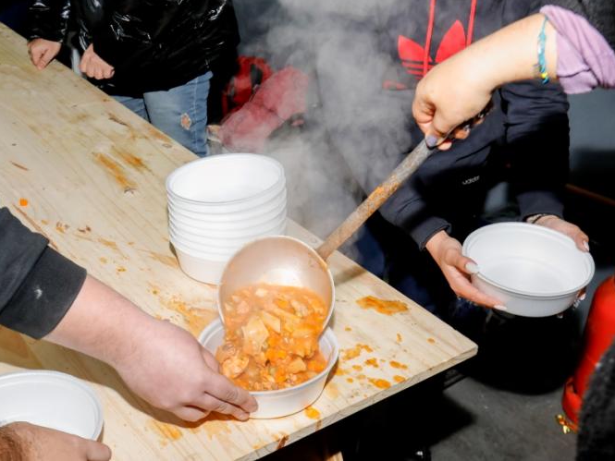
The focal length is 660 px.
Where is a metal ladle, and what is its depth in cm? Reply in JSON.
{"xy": [304, 257], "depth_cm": 92.6}
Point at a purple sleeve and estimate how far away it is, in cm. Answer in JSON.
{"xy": [583, 54], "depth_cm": 69.2}
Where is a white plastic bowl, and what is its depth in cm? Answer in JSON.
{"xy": [289, 394], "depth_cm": 74.6}
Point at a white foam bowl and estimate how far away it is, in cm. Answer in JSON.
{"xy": [38, 402], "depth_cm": 76.3}
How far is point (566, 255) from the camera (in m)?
1.23
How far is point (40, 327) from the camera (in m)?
0.72
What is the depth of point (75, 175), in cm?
121.1
